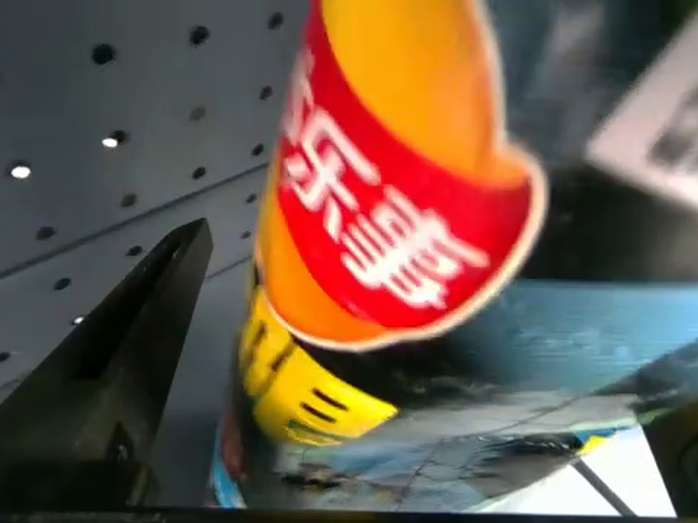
Query: Quick check: how far is point (x=58, y=140) from point (x=90, y=231) in centimetres? Leave out the unit.
Result: 3.4
Query: what depth is point (x=58, y=140) at
Measure in centimetres. Leave out the unit.
Result: 11.0
Query: At what distance from the camera does point (x=90, y=231) appear in centimetres? Leave out the unit.
Result: 13.8
Query: Report the depth value at point (x=229, y=269). Measure in centimetres. Leave out the unit.
Result: 21.5
Query: From this vantage point, how far off is point (x=159, y=227) in centimetres? Leave out the unit.
Result: 15.9
Query: Which would the camera see as farther away: point (x=106, y=345) or point (x=22, y=494)?
Result: point (x=106, y=345)
Query: Estimate depth: point (x=41, y=89). Measure in centimetres. Leave out the unit.
Result: 9.9
